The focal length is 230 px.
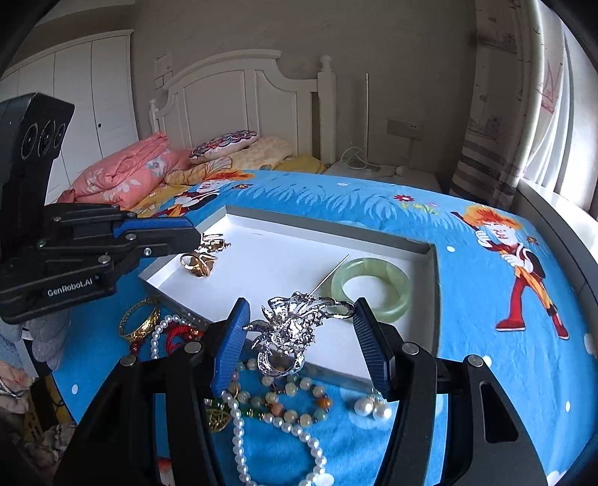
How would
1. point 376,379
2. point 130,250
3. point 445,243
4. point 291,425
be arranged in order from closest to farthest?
point 376,379, point 130,250, point 291,425, point 445,243

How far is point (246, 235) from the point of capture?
31.0 cm

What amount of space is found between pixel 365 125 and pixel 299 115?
34.8 cm

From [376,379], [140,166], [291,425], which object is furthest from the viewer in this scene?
[140,166]

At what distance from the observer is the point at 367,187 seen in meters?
0.44

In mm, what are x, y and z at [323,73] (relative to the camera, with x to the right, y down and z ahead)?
(107, -822, 862)

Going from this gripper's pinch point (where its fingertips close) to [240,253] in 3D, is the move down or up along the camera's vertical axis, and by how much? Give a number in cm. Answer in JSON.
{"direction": "up", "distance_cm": 2.9}

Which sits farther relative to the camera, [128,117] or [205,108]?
[128,117]

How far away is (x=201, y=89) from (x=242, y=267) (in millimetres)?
1492

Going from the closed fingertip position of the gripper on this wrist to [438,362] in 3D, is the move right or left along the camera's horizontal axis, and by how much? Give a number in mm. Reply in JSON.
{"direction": "right", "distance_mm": 52}

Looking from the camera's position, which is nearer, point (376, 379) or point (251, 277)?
point (376, 379)

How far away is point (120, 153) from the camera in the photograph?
2.838 feet

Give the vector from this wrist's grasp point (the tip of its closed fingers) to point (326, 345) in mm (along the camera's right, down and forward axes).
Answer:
(20, 44, 48)

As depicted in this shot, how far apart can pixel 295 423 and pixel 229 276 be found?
6.65 inches

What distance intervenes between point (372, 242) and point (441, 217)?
0.18m

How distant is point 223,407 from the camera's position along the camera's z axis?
0.13 m

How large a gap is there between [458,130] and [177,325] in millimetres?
1213

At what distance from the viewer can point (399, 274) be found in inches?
8.30

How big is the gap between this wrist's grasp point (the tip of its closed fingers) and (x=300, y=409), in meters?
0.08

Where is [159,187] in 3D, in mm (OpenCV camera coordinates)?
(-746, -314, 1026)

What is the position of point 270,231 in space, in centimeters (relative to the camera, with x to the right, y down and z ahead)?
(-4.1, -2.1, 31.2)

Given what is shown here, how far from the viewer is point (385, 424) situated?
0.390 feet

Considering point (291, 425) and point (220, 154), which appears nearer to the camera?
point (291, 425)

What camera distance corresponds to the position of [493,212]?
0.35m

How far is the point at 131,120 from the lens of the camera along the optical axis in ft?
5.00

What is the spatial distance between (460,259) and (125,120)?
2547mm

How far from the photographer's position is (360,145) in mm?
1046
